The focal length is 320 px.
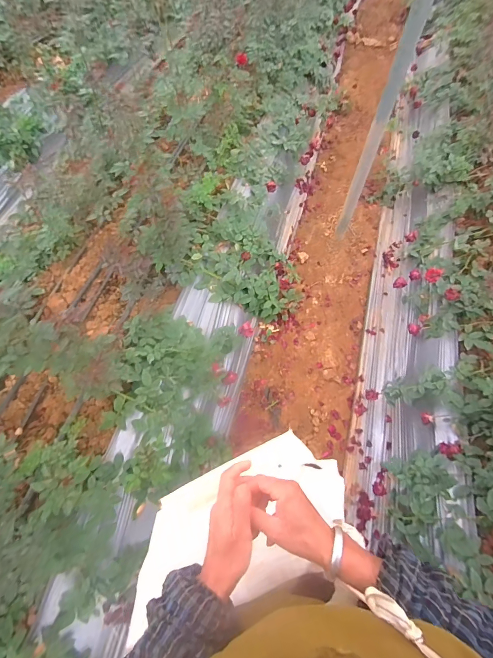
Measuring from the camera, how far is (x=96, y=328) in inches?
49.12

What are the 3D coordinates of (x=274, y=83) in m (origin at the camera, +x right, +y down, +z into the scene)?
(0.177, -1.534, 2.020)

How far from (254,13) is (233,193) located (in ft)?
3.467

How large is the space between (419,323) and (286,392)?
26.23 inches

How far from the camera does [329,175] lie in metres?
2.147

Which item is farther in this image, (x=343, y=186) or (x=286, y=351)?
(x=343, y=186)

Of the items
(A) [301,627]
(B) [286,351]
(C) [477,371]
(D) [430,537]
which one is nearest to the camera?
(A) [301,627]

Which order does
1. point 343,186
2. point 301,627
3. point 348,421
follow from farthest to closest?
point 343,186 → point 348,421 → point 301,627

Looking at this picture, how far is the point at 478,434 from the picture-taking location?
112.5 cm

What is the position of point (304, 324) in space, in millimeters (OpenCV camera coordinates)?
(293, -22, 1626)

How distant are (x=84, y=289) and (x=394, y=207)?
1812 mm

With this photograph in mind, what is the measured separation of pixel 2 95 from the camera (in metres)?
2.031

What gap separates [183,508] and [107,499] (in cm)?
34.9

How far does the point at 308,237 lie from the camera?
185.9cm

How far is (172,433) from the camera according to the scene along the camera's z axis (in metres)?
1.117

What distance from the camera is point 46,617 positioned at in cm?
82.0

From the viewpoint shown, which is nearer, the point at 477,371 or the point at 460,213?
the point at 477,371

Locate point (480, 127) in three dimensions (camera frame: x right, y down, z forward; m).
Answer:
(1.328, -1.144, 1.836)

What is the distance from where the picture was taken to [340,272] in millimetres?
1745

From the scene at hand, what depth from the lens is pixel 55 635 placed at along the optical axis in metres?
0.819

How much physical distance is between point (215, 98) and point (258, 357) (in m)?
1.232

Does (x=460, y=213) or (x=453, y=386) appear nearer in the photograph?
(x=453, y=386)

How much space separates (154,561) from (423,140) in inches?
95.28
